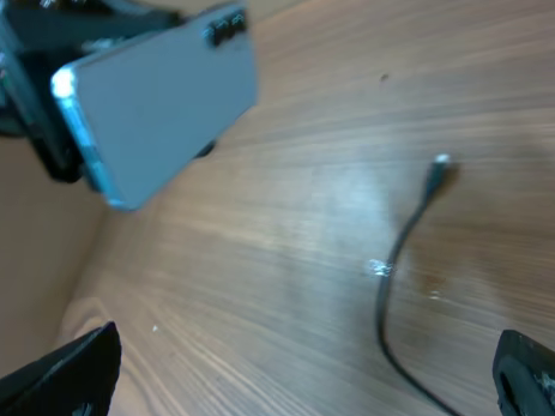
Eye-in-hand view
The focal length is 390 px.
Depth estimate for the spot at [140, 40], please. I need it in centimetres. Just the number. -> 18.4
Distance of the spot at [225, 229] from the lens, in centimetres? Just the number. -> 52.3
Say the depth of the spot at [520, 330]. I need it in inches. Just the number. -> 9.4
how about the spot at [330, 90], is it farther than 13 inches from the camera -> Yes.
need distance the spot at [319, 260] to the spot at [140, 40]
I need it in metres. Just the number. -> 0.262
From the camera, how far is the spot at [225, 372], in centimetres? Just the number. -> 42.8
